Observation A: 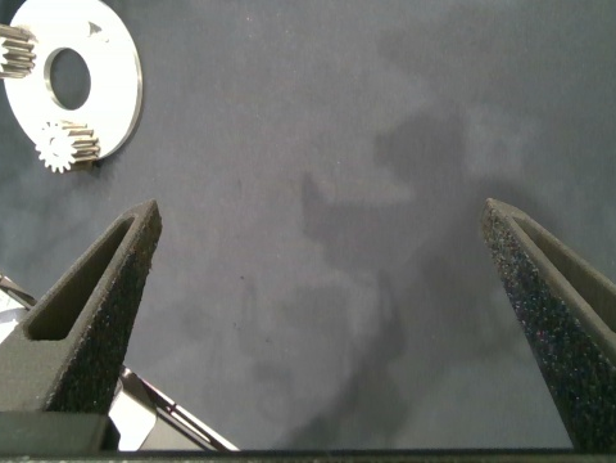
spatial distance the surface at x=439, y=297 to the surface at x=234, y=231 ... 16.6 cm
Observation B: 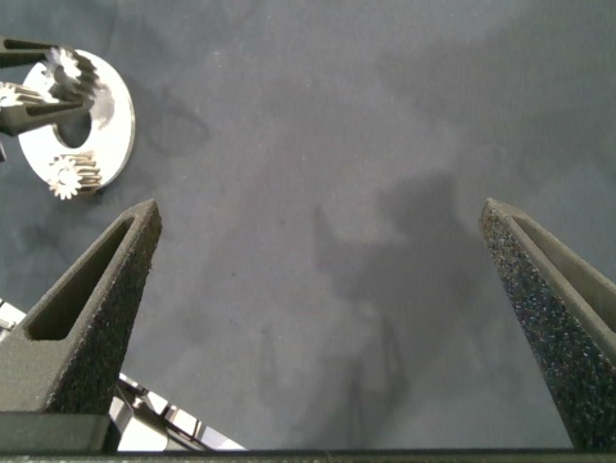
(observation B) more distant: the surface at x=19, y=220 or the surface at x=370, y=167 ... The surface at x=19, y=220
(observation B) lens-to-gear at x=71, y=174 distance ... 37.6 cm
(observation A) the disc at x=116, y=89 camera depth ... 32.7 cm
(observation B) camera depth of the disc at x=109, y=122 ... 38.5 cm
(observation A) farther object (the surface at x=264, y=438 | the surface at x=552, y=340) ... The surface at x=264, y=438
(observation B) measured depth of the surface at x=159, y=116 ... 38.3 cm
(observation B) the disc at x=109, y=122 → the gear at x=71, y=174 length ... 6.0 cm
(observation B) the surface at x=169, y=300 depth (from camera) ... 40.5 cm
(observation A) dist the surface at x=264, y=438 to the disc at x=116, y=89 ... 33.3 cm
